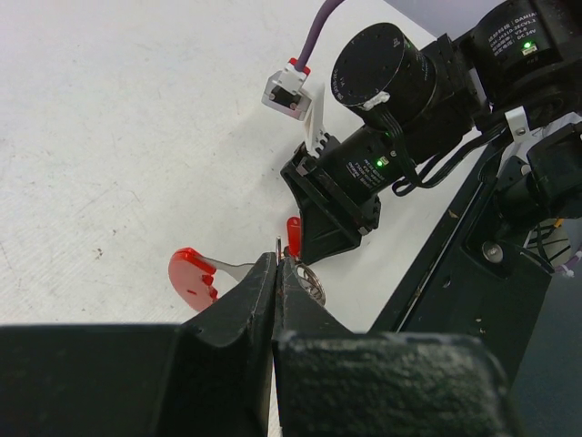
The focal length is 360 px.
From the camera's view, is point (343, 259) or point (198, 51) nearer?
point (343, 259)

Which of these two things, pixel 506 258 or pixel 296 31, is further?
pixel 296 31

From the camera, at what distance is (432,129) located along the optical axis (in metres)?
0.270

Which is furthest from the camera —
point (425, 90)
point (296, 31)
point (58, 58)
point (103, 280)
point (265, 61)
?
point (296, 31)

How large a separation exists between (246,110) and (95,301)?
292 millimetres

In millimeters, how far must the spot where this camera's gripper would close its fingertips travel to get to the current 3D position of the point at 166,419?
117

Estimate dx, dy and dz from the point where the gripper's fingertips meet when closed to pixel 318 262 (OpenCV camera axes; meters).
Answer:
(0.039, 0.028, 0.259)

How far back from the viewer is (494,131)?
26.4 centimetres

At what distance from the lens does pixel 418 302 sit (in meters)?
0.420

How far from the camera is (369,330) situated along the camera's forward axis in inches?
15.43

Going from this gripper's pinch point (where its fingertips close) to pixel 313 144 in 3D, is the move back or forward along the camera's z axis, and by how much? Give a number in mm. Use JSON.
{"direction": "forward", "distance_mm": 154}

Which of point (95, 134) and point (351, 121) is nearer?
point (95, 134)

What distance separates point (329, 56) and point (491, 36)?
13.37 inches

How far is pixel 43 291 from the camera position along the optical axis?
33.5 cm

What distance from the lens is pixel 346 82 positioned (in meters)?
0.242

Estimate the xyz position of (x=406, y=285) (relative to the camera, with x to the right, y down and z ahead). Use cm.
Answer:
(14.1, 7.5, 42.6)

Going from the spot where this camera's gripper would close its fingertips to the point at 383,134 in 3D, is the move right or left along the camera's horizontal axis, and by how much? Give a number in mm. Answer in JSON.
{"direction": "right", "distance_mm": 77}

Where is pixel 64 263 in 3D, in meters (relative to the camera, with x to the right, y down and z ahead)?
(-0.222, 0.040, 0.350)

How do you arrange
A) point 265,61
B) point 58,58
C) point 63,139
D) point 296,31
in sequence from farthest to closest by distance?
point 296,31, point 265,61, point 58,58, point 63,139

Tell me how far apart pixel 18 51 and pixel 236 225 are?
1.151 feet

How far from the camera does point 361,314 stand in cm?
39.6

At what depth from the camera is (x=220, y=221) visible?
403mm

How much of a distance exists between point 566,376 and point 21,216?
630mm

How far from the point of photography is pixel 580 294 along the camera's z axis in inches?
18.53

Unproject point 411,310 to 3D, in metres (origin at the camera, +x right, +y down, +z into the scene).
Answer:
(0.142, 0.102, 0.414)

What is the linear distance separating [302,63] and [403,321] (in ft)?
0.970

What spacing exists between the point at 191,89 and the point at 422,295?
392 mm
